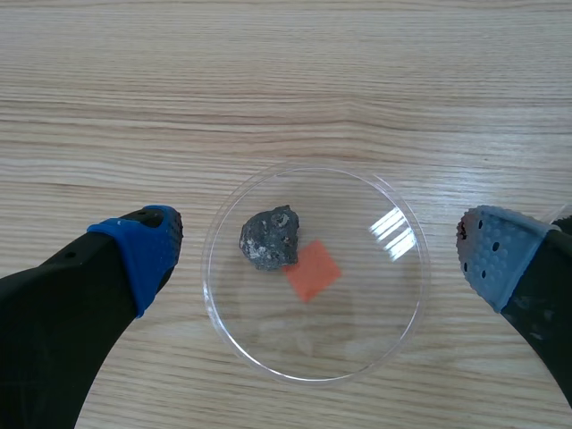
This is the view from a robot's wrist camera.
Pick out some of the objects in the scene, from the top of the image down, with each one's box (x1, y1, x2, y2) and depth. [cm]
- clear petri dish: [202, 160, 430, 386]; 15.3 cm
- dark gray rock: [240, 206, 299, 271]; 15.1 cm
- orange paper square: [283, 240, 341, 302]; 15.2 cm

